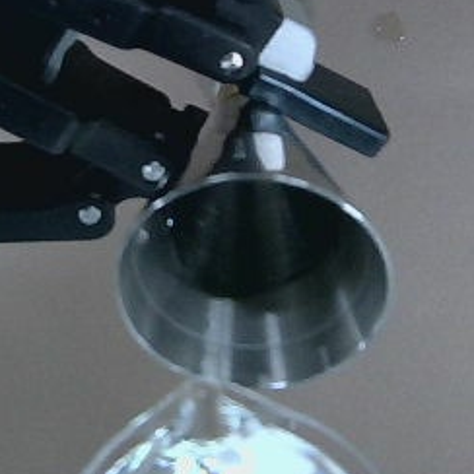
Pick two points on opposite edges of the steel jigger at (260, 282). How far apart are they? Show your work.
True size ~ 4.3 cm
Edges: (176, 192), (337, 364)
Size in pixels = sqrt((337 - 176)**2 + (364 - 192)**2) = 236 px
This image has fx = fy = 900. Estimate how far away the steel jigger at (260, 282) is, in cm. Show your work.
Distance from the camera = focal length * true size / size in pixels = 900 * 4.3 / 236 = 16.4 cm
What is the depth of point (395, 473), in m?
0.42
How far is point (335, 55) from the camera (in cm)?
38.4
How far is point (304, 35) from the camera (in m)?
0.19
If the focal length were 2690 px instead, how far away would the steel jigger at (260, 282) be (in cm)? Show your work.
Distance from the camera = focal length * true size / size in pixels = 2690 * 4.3 / 236 = 49.0 cm
